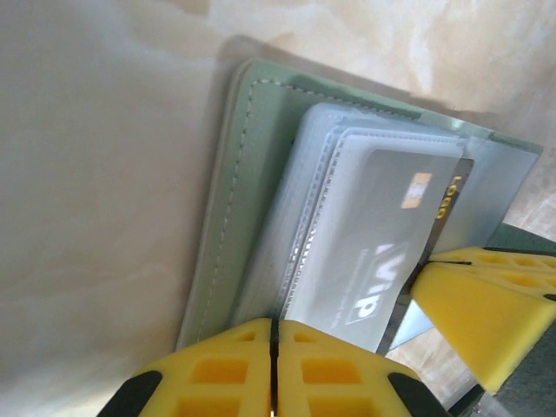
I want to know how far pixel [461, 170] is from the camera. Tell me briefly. I'd estimate 10.9 centimetres.
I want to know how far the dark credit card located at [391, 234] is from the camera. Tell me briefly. I'd estimate 10.1 centimetres.
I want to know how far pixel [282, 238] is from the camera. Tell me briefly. I'd estimate 7.8 centimetres.
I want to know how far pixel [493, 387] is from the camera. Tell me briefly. I'd estimate 10.5 centimetres.
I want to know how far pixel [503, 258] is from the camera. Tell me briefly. I'd estimate 13.3 centimetres.
